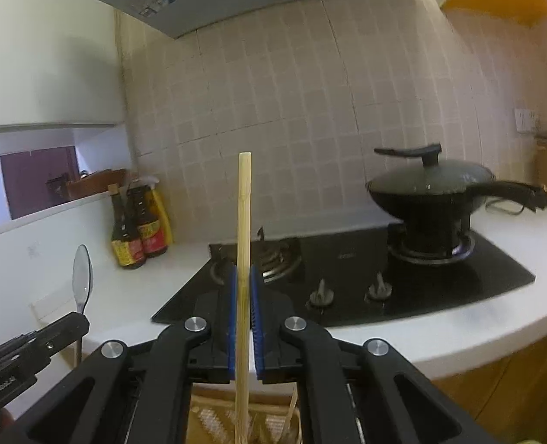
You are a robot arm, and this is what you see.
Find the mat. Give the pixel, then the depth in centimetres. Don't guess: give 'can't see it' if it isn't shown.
can't see it
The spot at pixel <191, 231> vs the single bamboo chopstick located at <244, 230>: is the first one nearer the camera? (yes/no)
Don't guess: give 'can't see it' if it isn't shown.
No.
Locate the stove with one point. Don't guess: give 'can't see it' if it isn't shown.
<353, 273>
